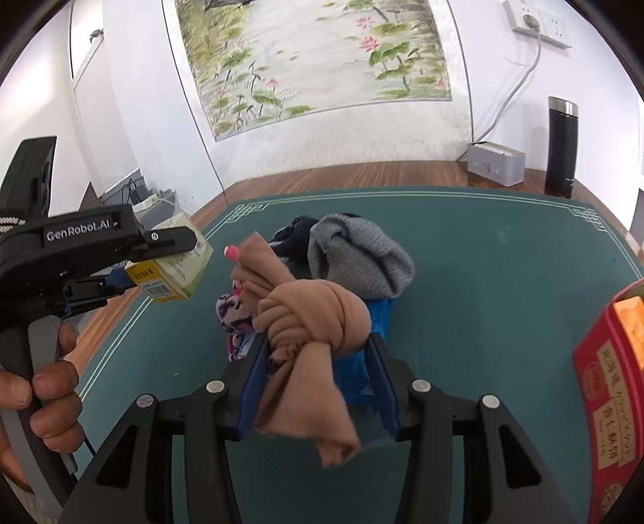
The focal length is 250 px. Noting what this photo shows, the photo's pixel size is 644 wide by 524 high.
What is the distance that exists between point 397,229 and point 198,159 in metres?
0.696

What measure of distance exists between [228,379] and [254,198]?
0.489 metres

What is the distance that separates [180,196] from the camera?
2.711 feet

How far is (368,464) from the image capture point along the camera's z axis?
4.34 inches

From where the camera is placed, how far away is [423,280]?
0.212 metres

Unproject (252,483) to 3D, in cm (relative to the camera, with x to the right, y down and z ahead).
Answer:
(-4.0, 13.1, 11.0)

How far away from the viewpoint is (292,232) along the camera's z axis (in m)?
0.248

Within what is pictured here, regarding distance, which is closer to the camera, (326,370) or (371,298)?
(326,370)

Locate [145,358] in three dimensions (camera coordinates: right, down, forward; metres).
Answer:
(-0.188, 0.092, 0.212)

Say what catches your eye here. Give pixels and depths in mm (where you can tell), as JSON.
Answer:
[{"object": "pink-and-black spotted plush", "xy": [234, 315], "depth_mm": 164}, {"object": "orange block", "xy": [630, 319]}, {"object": "tan knotted cloth", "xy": [314, 327], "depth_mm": 106}]

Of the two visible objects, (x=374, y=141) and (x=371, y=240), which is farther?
(x=374, y=141)

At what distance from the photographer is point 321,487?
0.341 feet

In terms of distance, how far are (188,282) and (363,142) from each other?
1.701ft

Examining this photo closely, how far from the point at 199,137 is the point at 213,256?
1.721 ft

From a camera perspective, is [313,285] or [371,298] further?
[371,298]

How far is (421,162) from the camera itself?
0.477 meters

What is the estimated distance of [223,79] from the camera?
0.474 m

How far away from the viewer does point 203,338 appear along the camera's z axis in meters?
0.219
